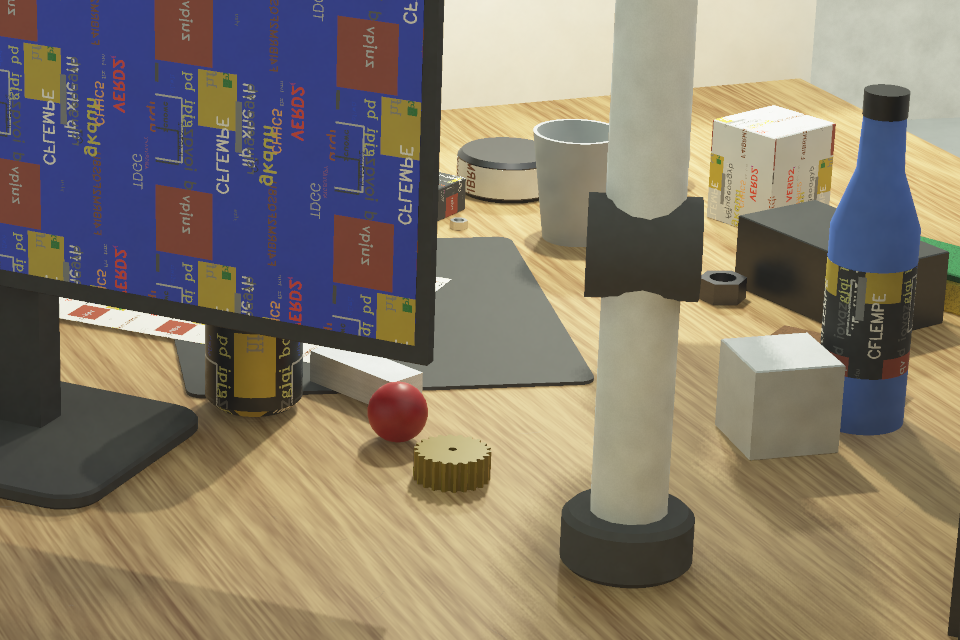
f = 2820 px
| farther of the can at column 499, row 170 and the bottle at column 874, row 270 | The can |
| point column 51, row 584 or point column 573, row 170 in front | Point column 51, row 584 |
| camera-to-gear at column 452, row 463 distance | 5.8 feet |
